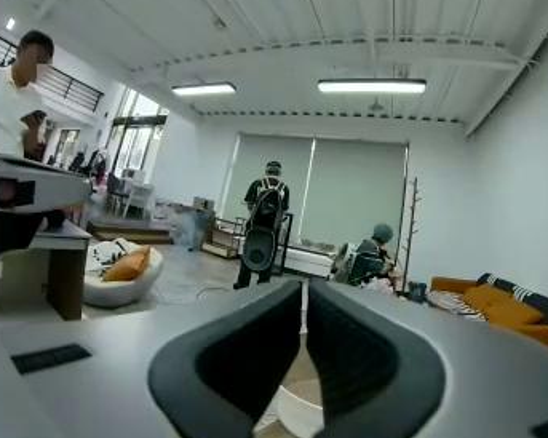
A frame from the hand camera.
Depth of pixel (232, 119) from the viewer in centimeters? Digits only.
490
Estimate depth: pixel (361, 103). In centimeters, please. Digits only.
322
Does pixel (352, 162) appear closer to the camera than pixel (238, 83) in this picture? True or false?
false
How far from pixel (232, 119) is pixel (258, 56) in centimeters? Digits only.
255
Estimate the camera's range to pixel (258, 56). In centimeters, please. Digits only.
245
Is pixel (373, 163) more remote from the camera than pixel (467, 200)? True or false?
true
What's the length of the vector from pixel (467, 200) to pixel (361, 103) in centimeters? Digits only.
225
